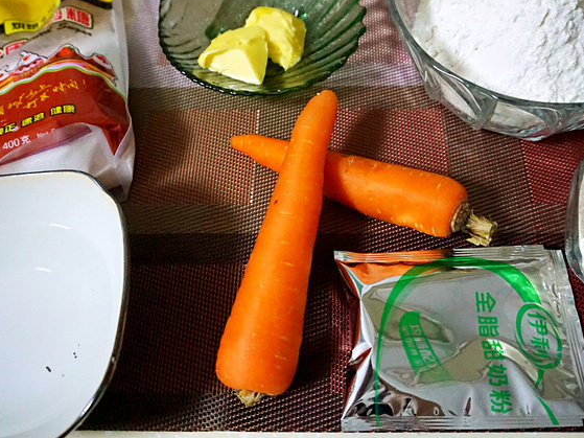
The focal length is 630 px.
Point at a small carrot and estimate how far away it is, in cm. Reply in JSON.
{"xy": [279, 266], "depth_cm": 32.7}
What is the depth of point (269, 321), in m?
0.313
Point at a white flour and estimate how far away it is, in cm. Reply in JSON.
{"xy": [527, 23], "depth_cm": 35.1}
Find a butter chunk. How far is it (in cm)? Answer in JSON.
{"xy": [238, 54], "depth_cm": 38.8}
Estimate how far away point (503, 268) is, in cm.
34.1
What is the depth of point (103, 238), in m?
0.334
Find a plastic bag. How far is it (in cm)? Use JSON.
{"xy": [465, 342], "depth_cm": 31.8}
